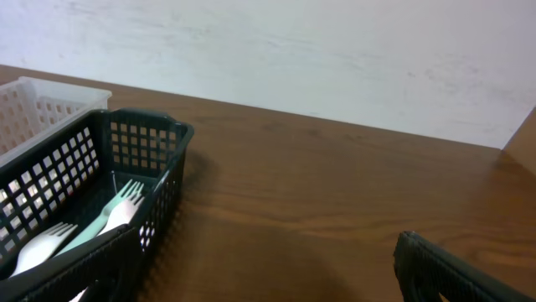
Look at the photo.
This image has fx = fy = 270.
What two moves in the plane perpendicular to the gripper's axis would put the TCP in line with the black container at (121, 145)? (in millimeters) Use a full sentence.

The gripper should go 180 millimeters to the left and 64 millimeters down.

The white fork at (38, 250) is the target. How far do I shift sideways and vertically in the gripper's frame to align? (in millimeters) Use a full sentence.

The gripper should go 201 millimeters to the left and 108 millimeters down.

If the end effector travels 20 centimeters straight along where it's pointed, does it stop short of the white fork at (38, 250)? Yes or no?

No.

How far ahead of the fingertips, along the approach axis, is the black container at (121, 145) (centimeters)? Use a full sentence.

Ignoring sideways offset, the black container at (121, 145) is ahead of the fingertips along the approach axis by 23.5 centimeters.

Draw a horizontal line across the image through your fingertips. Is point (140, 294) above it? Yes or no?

No.

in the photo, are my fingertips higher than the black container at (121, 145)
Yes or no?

No.

